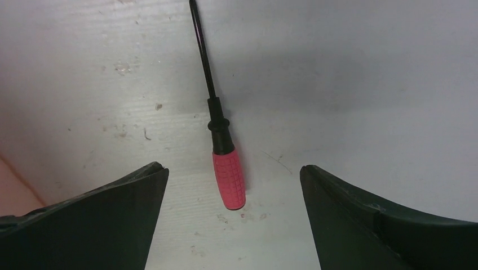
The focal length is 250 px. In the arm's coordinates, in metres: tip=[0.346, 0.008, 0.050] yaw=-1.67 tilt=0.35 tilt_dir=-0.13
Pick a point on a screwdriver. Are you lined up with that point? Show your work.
Screwdriver: at (228, 168)
Spot straight below the gripper: (232, 132)
Offset right in the picture ≈ -0.003 m
Offset up in the picture ≈ -0.025 m
Picture right, in the arm's axes = (cos(yaw), sin(yaw)) = (cos(-1.67), sin(-1.67)) = (-0.099, -0.995)
Picture up, in the arm's axes = (-sin(yaw), cos(yaw)) = (0.995, -0.099)
Move = offset right · picture right + offset up · picture up = -0.003 · (-0.099, -0.995) + (-0.025) · (0.995, -0.099) = (-0.025, 0.005) m
Target = tip + move = (0.346, 0.008) + (-0.025, 0.005) = (0.321, 0.013) m
Distance to move = √((-0.025)² + 0.005²) = 0.025 m
Lined up (within 0.02 m)? 0.025 ≥ 0.02, so no
